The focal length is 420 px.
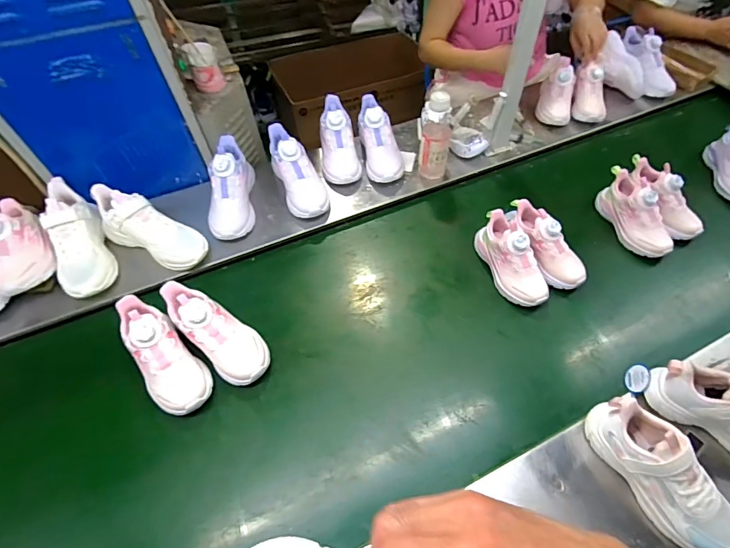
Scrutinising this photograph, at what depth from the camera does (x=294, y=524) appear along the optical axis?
61.8 cm

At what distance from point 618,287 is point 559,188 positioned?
276mm

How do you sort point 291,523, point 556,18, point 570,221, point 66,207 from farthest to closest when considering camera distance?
point 556,18, point 570,221, point 66,207, point 291,523

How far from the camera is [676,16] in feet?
4.067

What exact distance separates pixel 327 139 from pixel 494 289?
491 millimetres

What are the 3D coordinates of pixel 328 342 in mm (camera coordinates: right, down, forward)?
(-65, 128, 792)

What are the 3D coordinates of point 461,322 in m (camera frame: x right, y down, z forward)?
(0.191, 0.093, 0.799)

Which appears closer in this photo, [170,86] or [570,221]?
[170,86]

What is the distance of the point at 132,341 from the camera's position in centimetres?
69.7

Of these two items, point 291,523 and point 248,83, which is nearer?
point 291,523

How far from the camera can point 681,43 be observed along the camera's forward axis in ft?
4.203

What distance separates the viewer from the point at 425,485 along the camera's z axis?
62.7cm

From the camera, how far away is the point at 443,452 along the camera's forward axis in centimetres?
64.7

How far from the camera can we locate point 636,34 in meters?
1.137

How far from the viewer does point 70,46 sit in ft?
2.266

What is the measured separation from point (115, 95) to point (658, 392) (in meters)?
1.046

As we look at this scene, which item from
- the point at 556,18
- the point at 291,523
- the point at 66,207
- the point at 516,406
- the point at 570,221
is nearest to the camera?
the point at 291,523

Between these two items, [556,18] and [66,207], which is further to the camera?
[556,18]

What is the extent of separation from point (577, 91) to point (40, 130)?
1.194m

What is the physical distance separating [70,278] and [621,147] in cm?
128.1

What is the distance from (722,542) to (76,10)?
1159 mm

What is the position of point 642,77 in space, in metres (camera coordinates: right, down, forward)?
(0.768, -0.543, 1.088)

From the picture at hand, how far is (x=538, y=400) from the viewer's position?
2.308ft
